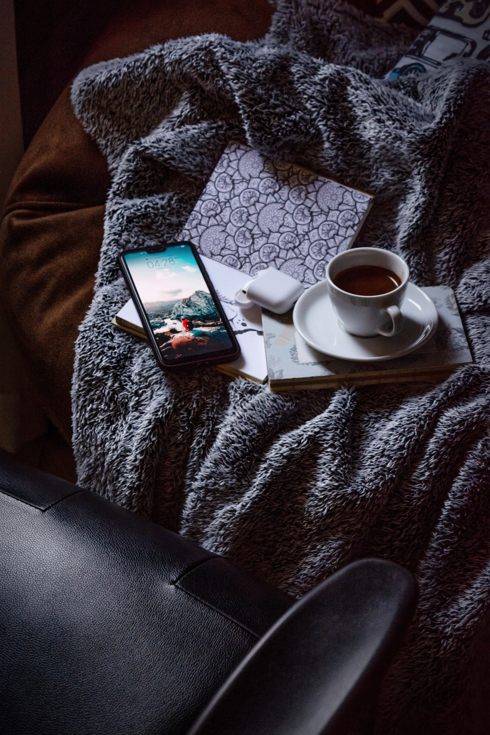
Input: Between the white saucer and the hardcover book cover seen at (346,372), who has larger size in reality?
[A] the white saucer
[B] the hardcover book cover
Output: B
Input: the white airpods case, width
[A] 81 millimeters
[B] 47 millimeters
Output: B
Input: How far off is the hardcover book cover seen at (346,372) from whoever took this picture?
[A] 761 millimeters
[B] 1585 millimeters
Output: A
